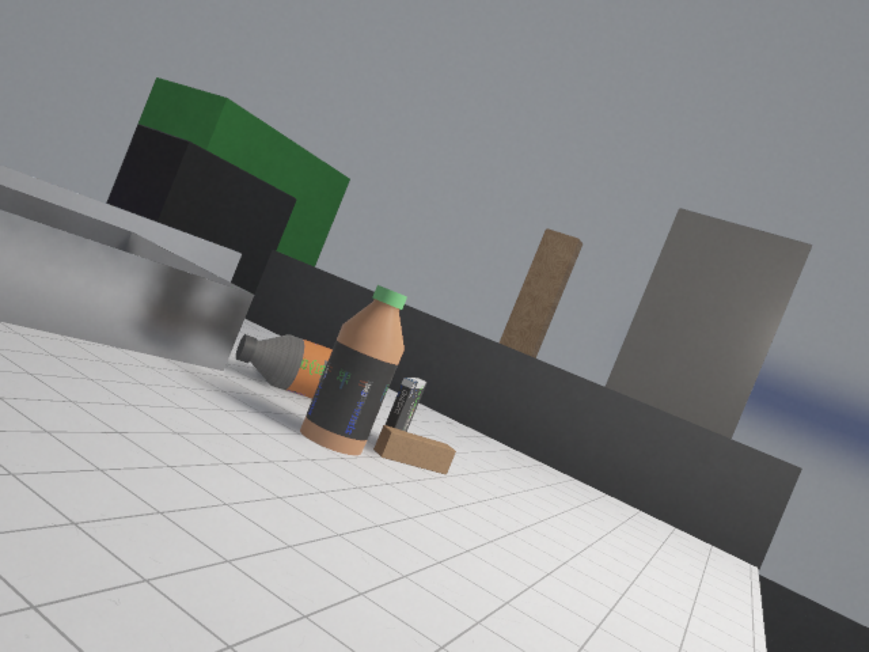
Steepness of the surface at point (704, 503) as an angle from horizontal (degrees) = 90
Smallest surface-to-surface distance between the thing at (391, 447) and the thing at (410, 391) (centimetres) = 0.5
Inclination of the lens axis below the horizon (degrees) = 1
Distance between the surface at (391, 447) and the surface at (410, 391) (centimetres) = 6.2
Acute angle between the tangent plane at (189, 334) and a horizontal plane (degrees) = 90
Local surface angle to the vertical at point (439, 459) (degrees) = 0
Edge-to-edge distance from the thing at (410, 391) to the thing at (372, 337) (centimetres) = 3.3
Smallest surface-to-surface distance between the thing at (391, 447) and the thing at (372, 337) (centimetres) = 2.0
